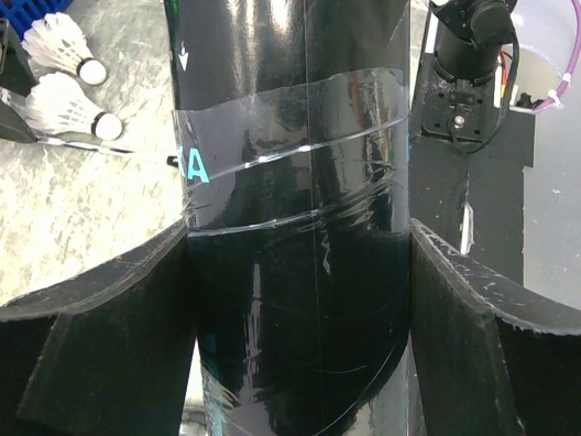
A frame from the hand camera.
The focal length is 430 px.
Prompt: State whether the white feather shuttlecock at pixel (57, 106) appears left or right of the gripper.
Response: Left.

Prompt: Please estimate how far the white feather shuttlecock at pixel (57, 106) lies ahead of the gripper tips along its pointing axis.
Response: Roughly 9.5 inches.

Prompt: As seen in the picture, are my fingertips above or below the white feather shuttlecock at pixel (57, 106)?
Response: Below.

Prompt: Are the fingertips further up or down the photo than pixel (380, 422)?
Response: Up.

